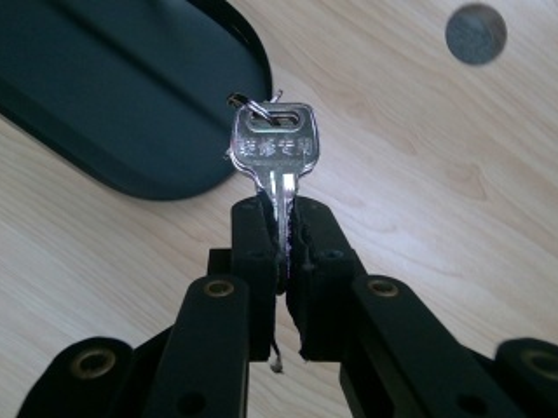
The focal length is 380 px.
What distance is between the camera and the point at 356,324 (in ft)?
0.24

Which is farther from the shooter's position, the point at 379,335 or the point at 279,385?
the point at 279,385

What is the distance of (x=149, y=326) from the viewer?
0.921ft

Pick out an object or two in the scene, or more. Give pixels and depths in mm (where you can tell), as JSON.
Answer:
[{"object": "tray", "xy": [96, 96], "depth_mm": 273}, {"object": "thin wire ring", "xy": [253, 105]}, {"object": "silver key", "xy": [274, 152], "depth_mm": 100}]

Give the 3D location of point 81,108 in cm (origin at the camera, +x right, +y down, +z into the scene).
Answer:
(-14.9, -7.5, 27.2)

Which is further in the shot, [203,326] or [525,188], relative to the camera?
[525,188]

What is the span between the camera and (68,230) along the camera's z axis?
27.3 centimetres

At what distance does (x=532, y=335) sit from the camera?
319mm

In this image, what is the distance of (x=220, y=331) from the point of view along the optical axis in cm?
6.0

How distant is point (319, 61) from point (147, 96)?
13.4cm

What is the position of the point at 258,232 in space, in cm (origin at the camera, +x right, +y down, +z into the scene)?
(-0.5, 0.5, 8.8)

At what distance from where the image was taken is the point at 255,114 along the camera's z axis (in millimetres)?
104

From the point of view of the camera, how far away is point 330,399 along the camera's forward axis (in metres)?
0.30

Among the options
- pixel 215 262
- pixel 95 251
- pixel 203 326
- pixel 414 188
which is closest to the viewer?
pixel 203 326

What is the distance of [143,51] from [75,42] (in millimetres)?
51

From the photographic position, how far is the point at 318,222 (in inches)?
3.67

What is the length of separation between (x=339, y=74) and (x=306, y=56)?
0.095 ft

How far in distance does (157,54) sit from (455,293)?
0.29m
